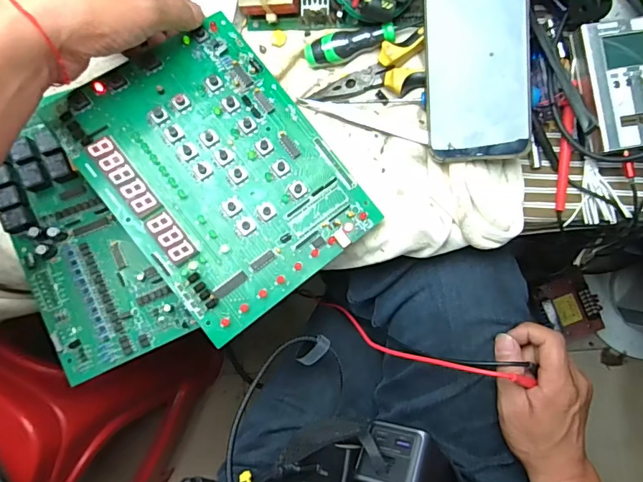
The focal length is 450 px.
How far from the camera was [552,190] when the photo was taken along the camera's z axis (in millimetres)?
356

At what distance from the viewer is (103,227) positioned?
0.39m

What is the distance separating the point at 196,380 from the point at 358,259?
0.70m

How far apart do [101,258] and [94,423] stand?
465 mm

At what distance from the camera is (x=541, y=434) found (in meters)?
0.36

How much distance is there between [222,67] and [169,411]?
0.78 m

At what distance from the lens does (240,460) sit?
47.6 cm

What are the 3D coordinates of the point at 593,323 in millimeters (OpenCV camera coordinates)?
(541, 164, 843)

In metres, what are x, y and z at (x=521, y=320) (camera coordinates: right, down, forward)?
(0.183, 0.072, 0.396)

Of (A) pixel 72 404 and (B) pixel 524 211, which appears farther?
(A) pixel 72 404

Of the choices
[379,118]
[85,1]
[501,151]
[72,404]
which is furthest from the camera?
[72,404]

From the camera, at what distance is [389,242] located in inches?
14.88

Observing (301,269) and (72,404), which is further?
(72,404)

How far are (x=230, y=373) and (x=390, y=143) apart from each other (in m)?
0.84

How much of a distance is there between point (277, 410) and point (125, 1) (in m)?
0.40

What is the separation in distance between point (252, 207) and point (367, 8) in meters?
0.18

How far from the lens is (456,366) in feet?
1.30

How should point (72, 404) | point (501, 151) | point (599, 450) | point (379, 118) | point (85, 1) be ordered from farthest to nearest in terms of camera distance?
point (599, 450)
point (72, 404)
point (379, 118)
point (501, 151)
point (85, 1)

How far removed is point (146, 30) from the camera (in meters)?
0.30

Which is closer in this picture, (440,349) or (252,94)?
(252,94)

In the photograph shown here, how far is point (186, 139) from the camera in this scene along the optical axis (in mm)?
351

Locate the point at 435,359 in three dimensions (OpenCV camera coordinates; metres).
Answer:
(0.106, 0.109, 0.411)

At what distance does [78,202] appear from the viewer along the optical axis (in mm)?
384
